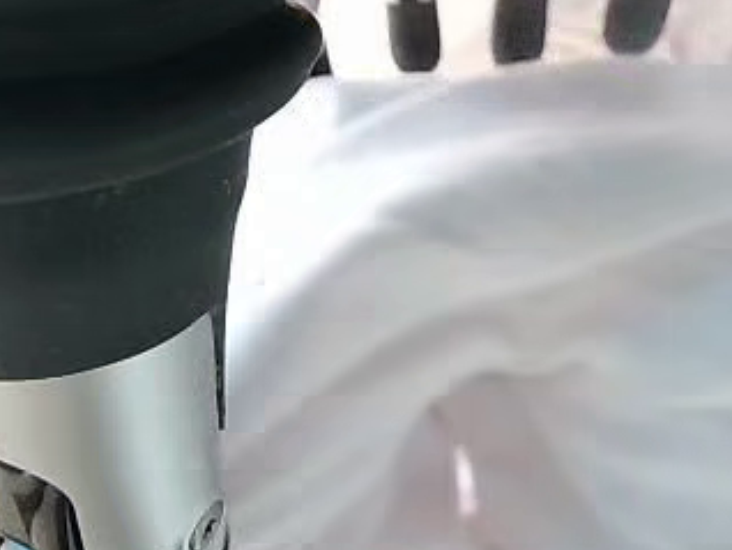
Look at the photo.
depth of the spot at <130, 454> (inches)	3.5
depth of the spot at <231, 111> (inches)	2.6
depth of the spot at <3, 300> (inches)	2.8
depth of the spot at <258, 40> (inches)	2.7
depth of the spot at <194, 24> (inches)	2.4
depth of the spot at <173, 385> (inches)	3.4
